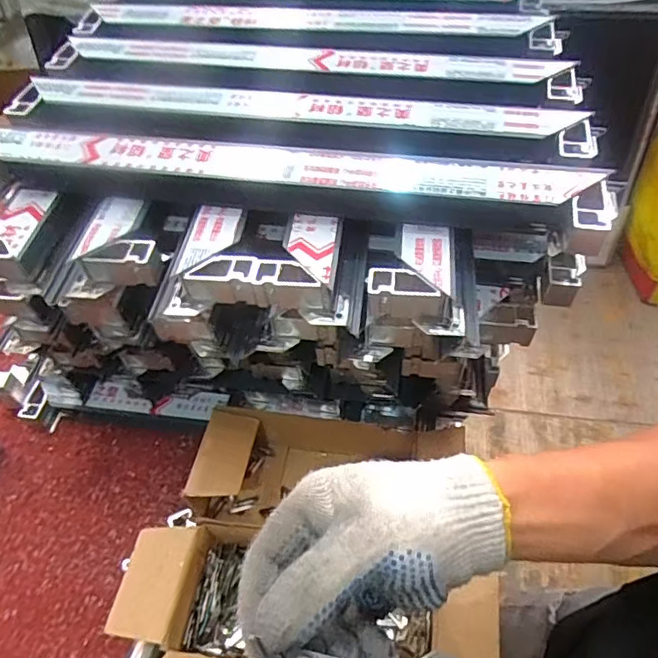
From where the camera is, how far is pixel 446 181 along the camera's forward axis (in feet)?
1.222

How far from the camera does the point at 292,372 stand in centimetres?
52.7

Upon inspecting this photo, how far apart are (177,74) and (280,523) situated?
0.397 m

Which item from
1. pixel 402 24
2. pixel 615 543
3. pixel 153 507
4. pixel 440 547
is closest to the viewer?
pixel 440 547

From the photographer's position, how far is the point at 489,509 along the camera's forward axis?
0.289 meters

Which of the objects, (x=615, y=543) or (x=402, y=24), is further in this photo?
(x=402, y=24)

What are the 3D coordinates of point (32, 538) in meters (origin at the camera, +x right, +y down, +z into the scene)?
(-0.284, 0.201, 0.525)

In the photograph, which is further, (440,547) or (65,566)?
(65,566)

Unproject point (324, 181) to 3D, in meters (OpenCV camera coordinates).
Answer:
(-0.003, -0.105, 0.381)

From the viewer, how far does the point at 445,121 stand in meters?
0.410

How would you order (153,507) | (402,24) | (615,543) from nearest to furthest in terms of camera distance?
(615,543)
(402,24)
(153,507)

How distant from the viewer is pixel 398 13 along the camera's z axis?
18.90 inches

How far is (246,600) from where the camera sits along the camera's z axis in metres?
0.269

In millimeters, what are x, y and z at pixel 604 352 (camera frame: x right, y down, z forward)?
(674, 57, 1301)

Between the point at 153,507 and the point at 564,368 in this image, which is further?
the point at 564,368

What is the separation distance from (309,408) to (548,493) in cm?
30.6

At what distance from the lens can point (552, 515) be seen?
303 mm

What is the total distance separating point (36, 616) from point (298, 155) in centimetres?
45.8

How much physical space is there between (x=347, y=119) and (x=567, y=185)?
0.174 m

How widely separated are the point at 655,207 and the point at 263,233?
1006mm

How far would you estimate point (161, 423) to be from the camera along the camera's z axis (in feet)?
1.944

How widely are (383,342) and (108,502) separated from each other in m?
0.335

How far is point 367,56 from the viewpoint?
0.466 meters
